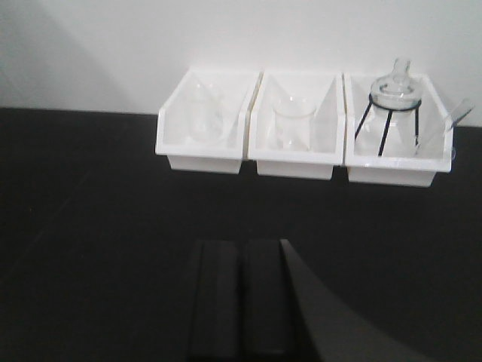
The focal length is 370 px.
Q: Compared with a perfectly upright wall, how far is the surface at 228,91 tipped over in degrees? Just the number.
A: 20
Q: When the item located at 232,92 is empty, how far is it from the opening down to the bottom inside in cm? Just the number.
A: 10.7
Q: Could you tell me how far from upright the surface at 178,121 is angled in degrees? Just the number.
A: 3
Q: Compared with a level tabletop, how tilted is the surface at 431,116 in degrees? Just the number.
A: 79
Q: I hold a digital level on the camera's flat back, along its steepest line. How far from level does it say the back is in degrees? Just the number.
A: 50
